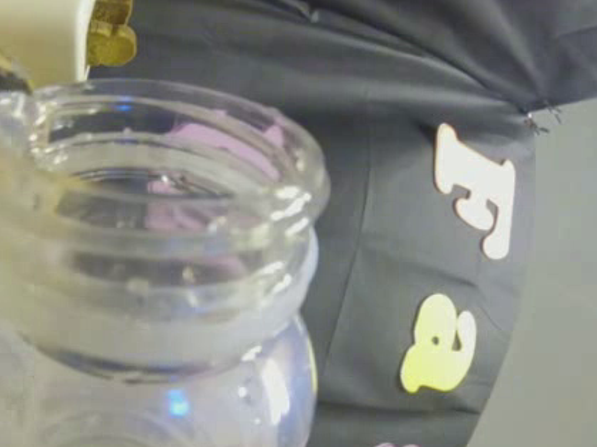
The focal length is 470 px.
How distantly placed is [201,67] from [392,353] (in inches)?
29.59

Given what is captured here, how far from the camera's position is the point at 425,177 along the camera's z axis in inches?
41.16

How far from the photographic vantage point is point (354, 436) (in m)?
0.919

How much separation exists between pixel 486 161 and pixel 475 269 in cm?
31.7

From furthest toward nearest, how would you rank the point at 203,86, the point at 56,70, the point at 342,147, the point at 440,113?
the point at 440,113, the point at 342,147, the point at 203,86, the point at 56,70

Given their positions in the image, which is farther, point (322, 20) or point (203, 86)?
point (322, 20)

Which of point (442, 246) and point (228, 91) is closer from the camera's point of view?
point (228, 91)

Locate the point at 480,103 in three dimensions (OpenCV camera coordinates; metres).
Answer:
(0.530, -0.388, 1.183)

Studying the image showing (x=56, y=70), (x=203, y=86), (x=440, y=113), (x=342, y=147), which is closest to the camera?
(x=56, y=70)

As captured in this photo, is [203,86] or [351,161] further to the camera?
[351,161]

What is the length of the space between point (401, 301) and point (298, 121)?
46.2cm

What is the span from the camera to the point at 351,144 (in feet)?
3.132

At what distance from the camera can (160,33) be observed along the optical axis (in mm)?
794

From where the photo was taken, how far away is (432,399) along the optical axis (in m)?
1.036

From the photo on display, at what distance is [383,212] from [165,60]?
53.7cm

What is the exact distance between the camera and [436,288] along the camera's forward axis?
3.414 ft

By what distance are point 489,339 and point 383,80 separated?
2.465 ft

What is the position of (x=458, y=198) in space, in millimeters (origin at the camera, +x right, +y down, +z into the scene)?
(393, -83, 1093)

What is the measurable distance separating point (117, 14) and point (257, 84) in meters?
0.459

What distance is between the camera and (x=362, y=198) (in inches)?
37.52

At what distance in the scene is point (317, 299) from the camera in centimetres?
88.1

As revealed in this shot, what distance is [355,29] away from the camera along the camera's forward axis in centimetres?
99.9

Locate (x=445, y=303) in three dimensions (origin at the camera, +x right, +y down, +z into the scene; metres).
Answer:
(0.354, 0.190, 1.054)
